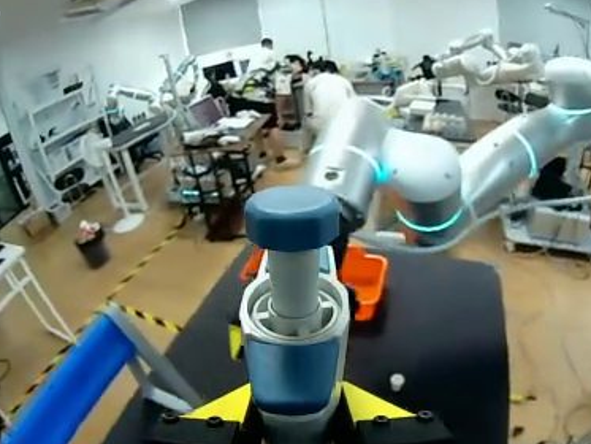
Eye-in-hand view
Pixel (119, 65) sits 443.6 cm from the camera.
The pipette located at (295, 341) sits 7.7 cm from the camera.
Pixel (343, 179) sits 39.5 cm from the camera.
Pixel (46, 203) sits 374.8 cm from the camera.
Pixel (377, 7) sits 411.3 cm from the camera.
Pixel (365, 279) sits 75.5 cm from the camera.
